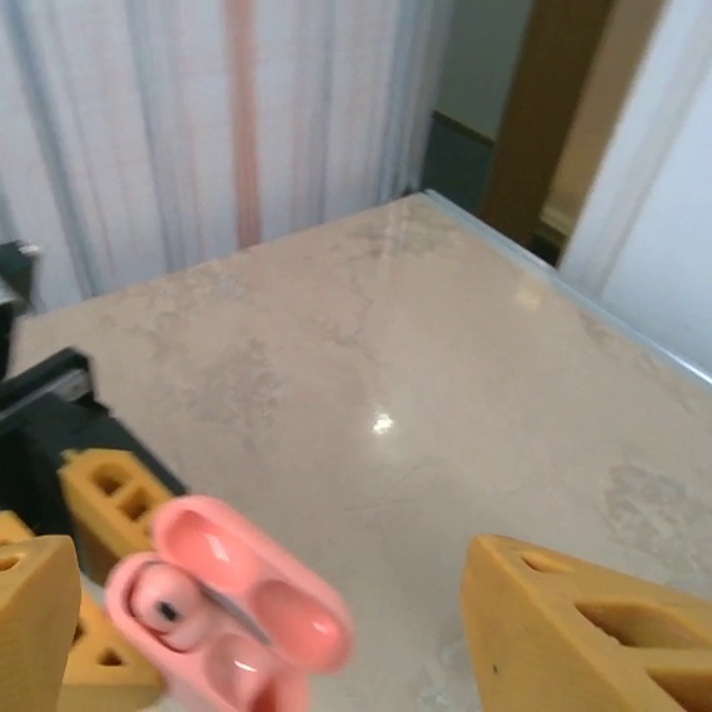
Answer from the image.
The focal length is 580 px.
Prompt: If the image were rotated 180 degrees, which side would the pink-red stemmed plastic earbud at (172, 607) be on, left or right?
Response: Right

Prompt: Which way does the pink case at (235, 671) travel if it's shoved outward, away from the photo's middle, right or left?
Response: Left

